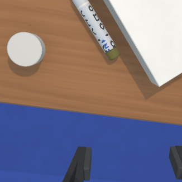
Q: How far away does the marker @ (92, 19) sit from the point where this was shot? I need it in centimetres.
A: ~26.3 cm.
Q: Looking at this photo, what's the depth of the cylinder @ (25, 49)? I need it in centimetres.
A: ~25.9 cm.
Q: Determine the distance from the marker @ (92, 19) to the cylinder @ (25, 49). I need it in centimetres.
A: ~7.2 cm.
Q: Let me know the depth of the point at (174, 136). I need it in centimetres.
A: ~106.4 cm.
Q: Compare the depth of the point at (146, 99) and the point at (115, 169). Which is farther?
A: The point at (115, 169).
